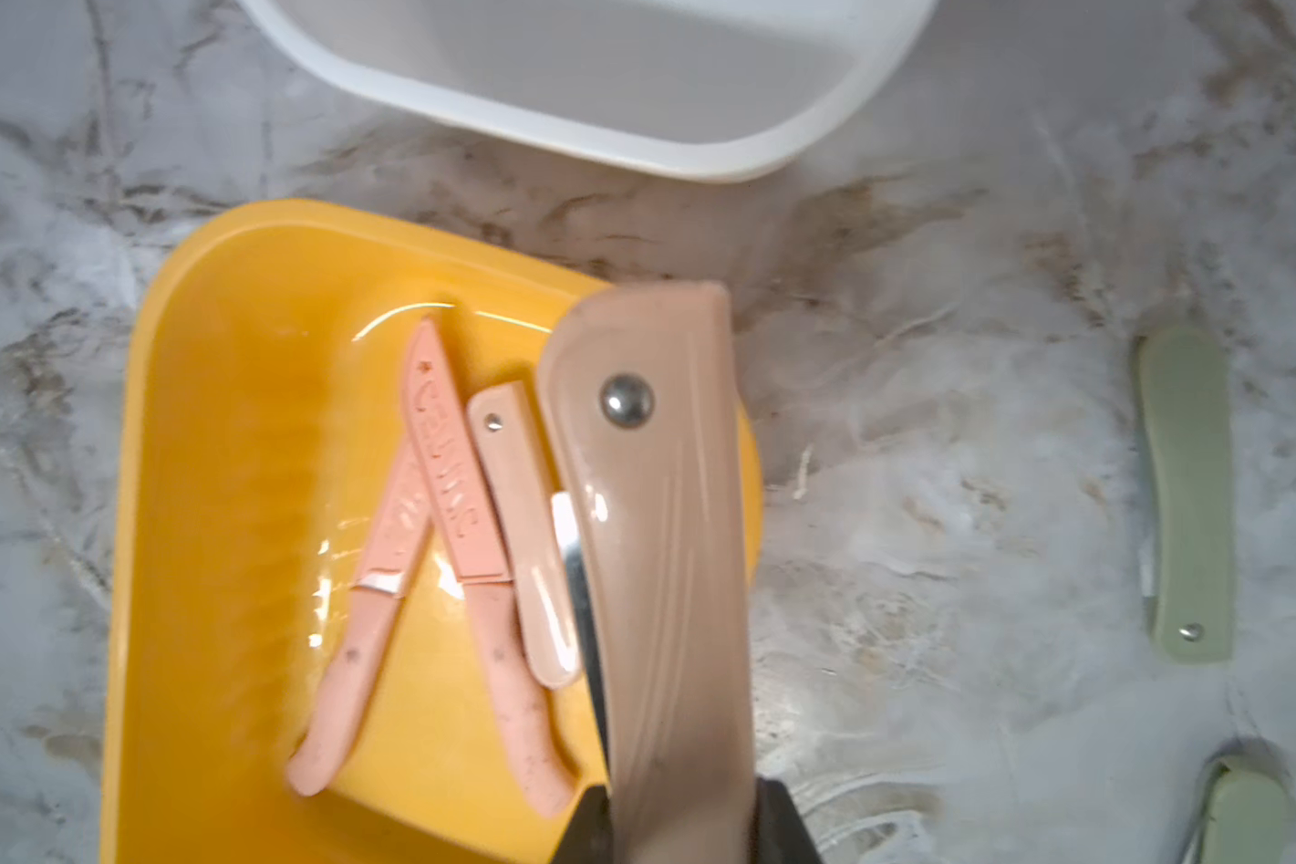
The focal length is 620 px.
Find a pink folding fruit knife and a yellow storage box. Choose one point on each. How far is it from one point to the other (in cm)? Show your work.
Pink folding fruit knife: at (654, 540), depth: about 7.4 cm
Yellow storage box: at (221, 586), depth: about 19.7 cm
Offset in the image plane: about 14.8 cm
Depth offset = 19.7 - 7.4 = 12.3 cm
Straight-line distance = sqrt(offset in the image plane^2 + depth offset^2) = sqrt(14.8^2 + 12.3^2) = 19.2 cm
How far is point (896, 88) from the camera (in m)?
0.181
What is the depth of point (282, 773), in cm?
23.7
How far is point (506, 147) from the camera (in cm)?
20.0
